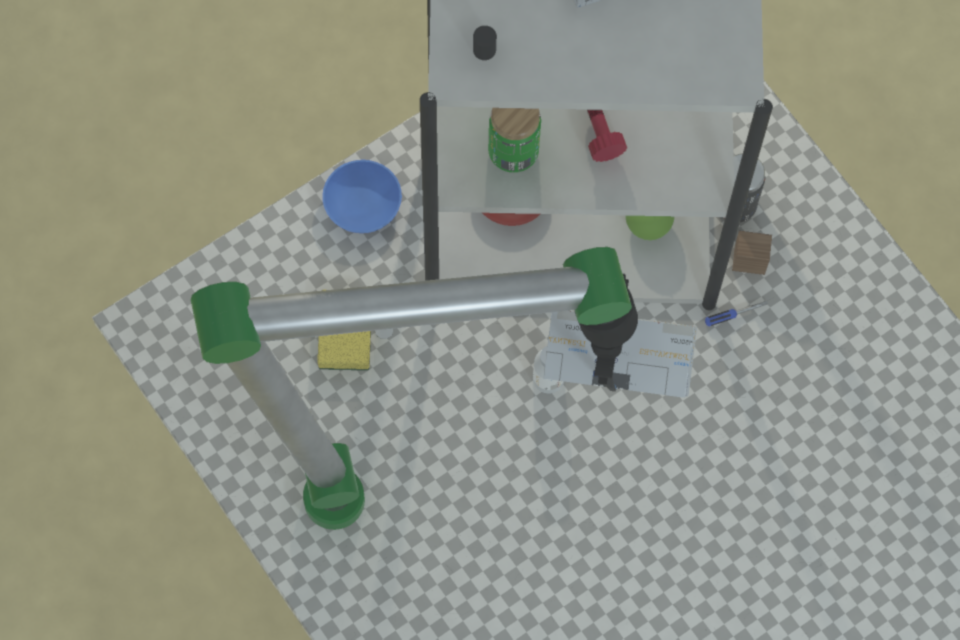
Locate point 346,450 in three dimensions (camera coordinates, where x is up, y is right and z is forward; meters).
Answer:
(-0.174, -0.178, 3.225)

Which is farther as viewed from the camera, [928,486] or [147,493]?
[147,493]

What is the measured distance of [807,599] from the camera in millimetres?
3300

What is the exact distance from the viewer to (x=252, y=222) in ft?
11.433

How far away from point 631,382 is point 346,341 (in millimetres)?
543

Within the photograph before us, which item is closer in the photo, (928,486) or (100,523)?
(928,486)

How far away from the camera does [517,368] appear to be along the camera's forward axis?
134.32 inches

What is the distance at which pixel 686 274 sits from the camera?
11.301 ft

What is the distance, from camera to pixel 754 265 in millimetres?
3435

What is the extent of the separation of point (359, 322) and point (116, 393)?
1.652 m

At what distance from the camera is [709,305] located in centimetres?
342.6

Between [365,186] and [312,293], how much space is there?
2.865 ft

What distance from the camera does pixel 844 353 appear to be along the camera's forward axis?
11.235 ft

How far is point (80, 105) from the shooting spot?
4.411 m

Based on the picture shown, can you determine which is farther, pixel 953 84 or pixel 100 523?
pixel 953 84

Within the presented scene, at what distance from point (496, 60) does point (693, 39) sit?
23.5cm

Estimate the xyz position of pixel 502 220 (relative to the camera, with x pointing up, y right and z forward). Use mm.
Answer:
(142, 32, 3457)
